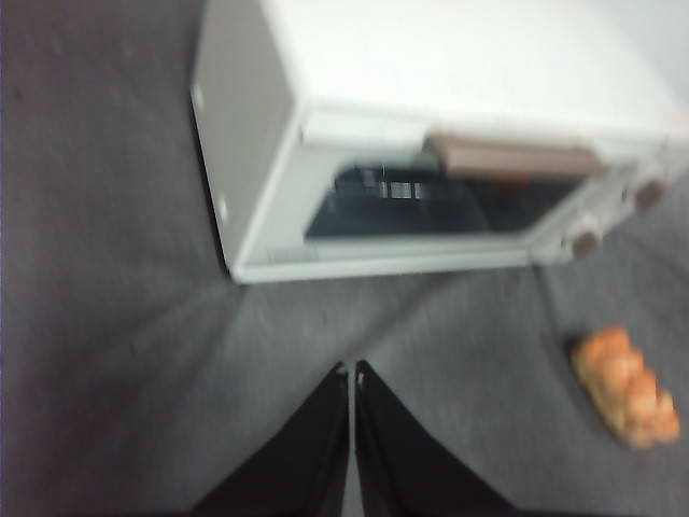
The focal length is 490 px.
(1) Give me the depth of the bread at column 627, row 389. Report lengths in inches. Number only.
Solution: 17.0
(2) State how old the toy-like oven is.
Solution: Can't tell from the photo
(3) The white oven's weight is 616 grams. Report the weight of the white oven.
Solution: The white oven weighs 616 grams.
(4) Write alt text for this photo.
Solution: A gripper points towards a small white oven on a dark surface, with a lumpy orange-brown item to the right.
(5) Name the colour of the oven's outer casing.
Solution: White
